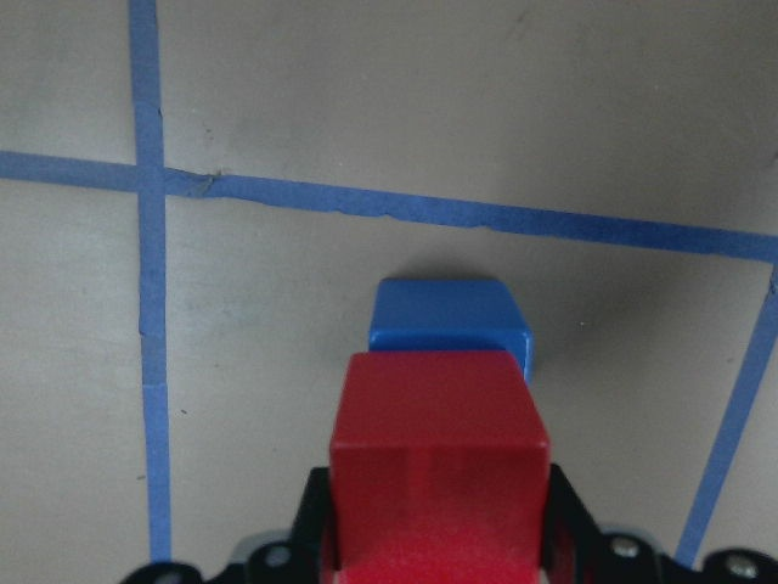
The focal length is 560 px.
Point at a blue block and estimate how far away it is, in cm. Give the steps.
Position in the image: (419, 315)
Edges: (376, 304), (531, 334)
Size in pixels = √((531 − 376)² + (334 − 304)²) = 158 px
Physical size ≈ 5.2 cm
Distance = focal length × physical size ÷ size in pixels = 560 × 5.2 ÷ 158 = 18.4 cm
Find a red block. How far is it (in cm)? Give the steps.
Position in the image: (439, 449)
Edges: (331, 467), (548, 467)
Size in pixels = 548 − 331 = 217 px
Physical size ≈ 4.9 cm
Distance = focal length × physical size ÷ size in pixels = 560 × 4.9 ÷ 217 = 12.6 cm
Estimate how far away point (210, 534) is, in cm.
25.5
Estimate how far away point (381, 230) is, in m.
0.207
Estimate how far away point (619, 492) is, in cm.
24.2
